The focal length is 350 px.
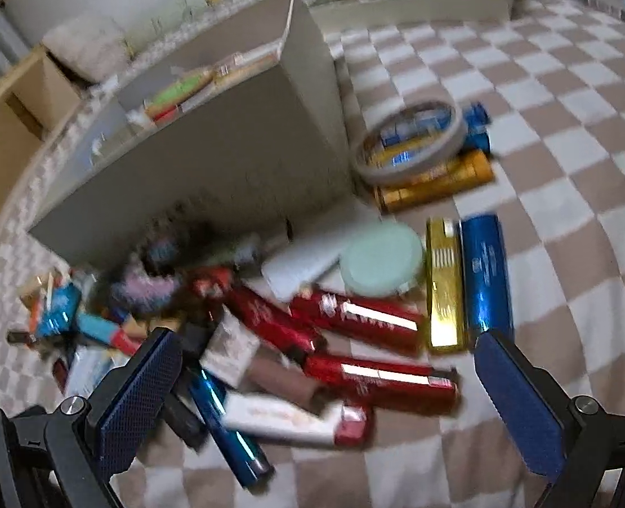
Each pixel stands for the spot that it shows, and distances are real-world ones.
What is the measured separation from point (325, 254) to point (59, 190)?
311mm

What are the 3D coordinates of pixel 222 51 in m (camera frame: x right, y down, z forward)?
(-0.116, -0.250, 0.370)

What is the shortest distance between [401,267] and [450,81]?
19.6 centimetres

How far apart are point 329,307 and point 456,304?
0.224 ft

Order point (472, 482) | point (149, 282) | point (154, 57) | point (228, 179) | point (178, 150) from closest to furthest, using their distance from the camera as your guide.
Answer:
1. point (472, 482)
2. point (178, 150)
3. point (228, 179)
4. point (149, 282)
5. point (154, 57)

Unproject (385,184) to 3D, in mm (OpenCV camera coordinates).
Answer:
(47, -44, 216)

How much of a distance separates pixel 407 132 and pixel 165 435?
0.28 m

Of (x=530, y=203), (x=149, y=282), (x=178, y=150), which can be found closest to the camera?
(x=530, y=203)

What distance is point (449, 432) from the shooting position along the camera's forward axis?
0.447 ft

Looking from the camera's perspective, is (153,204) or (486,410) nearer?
(486,410)

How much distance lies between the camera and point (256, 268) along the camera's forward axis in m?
0.24

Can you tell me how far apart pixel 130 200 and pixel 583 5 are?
1.788 feet

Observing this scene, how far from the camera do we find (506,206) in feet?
0.59

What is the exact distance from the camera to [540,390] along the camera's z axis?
0.07 m

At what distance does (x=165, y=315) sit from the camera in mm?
219

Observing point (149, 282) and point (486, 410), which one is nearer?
point (486, 410)

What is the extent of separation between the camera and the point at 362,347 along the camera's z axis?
0.18m

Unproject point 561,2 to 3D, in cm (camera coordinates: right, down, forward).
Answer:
(31.5, -31.5, 26.6)

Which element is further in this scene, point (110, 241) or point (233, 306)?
point (110, 241)

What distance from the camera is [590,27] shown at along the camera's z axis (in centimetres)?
22.4

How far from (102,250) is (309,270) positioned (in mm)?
203

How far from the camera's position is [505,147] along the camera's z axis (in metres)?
0.20

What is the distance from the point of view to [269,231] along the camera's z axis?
24.8 cm
